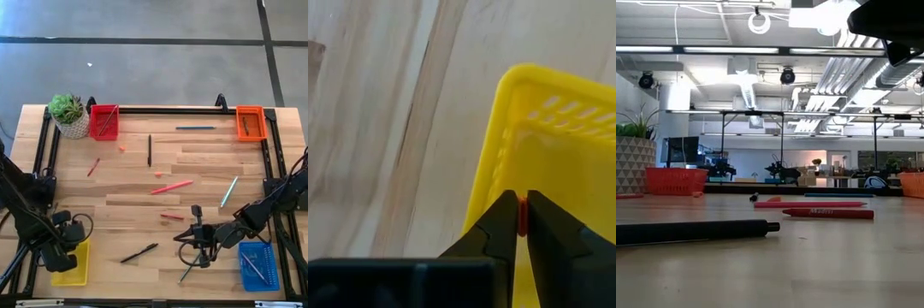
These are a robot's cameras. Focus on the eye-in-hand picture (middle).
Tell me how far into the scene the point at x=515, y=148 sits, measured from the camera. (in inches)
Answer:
Approximately 5.5 inches.
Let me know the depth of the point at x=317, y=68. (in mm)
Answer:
Approximately 141 millimeters.
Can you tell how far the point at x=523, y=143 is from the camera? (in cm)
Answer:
Approximately 13.9 centimeters.
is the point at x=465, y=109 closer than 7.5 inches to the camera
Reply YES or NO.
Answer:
YES.
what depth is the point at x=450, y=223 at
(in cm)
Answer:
Approximately 14.6 centimeters.
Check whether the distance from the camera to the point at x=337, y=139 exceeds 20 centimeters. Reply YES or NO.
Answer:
NO.
